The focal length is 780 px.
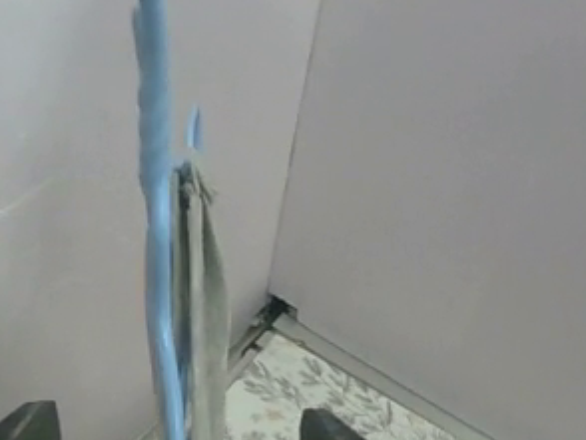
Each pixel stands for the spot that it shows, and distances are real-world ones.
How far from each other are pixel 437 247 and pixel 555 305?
0.102 metres

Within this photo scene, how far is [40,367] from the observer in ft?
1.627

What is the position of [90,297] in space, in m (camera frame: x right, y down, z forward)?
(-0.136, 0.052, 0.512)

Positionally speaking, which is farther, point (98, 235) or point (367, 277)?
point (367, 277)

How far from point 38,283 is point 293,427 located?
330mm

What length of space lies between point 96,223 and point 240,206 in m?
0.195

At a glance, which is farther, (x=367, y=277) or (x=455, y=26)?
(x=367, y=277)

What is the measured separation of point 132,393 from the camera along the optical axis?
0.646 metres

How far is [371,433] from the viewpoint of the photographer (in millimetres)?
712

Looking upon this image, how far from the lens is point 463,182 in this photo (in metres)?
0.628

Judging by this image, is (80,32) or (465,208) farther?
(465,208)

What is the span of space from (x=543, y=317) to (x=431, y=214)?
122mm

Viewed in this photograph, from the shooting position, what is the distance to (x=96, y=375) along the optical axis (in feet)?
1.885

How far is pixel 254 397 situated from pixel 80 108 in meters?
0.387

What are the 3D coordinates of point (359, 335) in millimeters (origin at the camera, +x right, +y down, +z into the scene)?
(64, 114, 777)

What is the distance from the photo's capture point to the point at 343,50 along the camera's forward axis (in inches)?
24.44

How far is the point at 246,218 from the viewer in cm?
68.2

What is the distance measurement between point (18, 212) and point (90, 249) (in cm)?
8.5

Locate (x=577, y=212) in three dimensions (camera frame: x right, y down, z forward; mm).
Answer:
(199, -3, 592)

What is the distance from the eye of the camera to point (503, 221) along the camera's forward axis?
62.8 cm

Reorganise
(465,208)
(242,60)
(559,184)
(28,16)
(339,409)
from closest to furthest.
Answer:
1. (28,16)
2. (242,60)
3. (559,184)
4. (465,208)
5. (339,409)

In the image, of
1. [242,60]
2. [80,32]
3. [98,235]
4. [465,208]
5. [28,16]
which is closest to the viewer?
[28,16]

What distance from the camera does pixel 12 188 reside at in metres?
0.392
